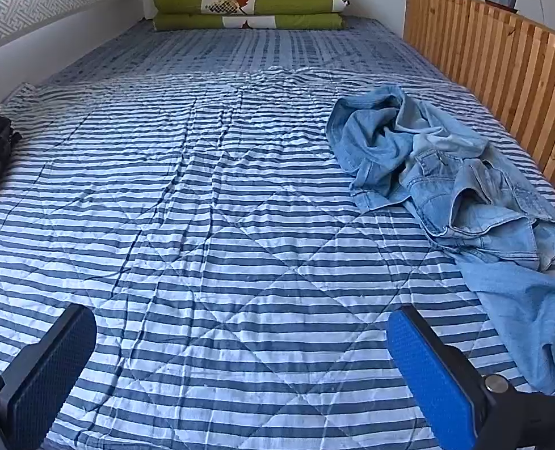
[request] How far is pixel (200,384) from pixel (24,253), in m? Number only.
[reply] 0.280
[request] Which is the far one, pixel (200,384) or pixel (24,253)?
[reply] pixel (24,253)
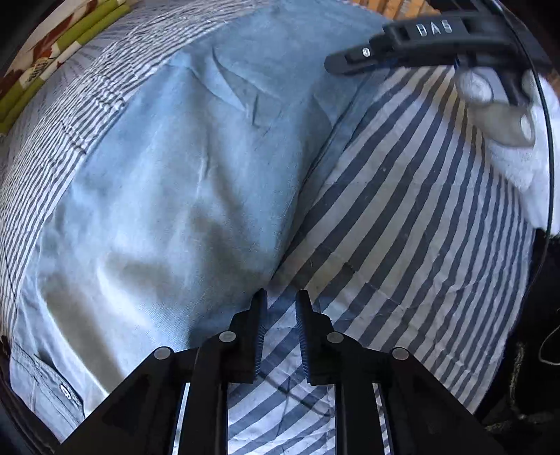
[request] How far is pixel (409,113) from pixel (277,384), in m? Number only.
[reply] 0.319
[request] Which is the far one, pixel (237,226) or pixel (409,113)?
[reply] pixel (409,113)
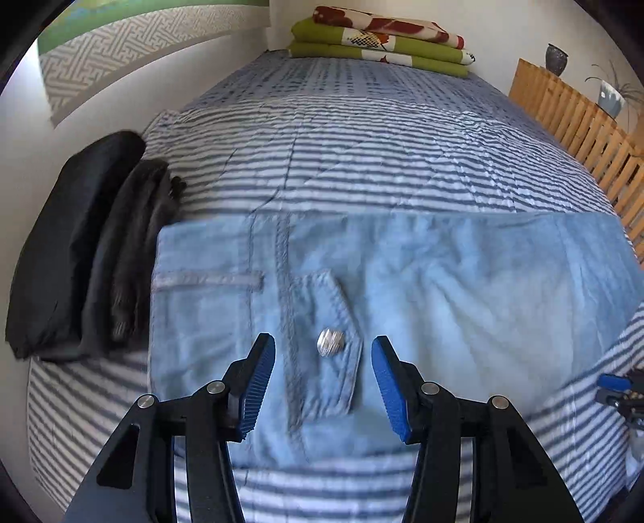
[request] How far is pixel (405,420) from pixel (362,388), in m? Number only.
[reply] 0.106
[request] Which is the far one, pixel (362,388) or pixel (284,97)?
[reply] pixel (284,97)
